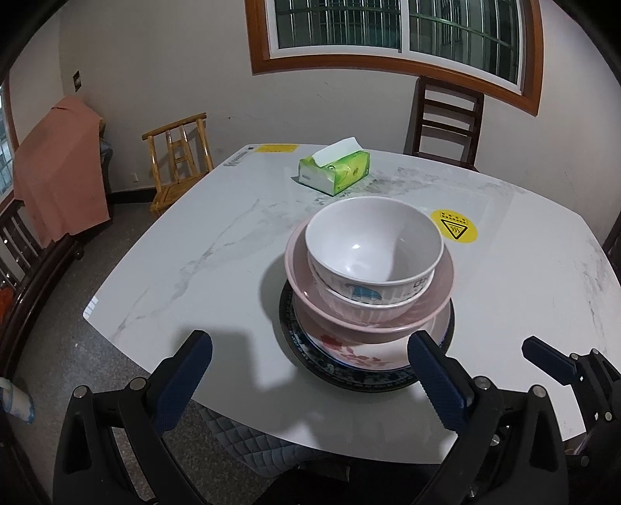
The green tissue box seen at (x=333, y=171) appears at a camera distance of 0.423 m.
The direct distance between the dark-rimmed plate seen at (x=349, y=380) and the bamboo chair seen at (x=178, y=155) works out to 1.551 m.
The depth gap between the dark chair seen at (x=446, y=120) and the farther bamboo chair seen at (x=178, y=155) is 0.343 m.
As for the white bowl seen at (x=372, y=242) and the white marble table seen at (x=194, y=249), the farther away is the white marble table.
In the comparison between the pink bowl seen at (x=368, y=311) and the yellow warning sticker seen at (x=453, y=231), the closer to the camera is the pink bowl.
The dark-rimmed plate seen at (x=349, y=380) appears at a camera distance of 0.198 m.
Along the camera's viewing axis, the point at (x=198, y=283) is 0.322 m out.
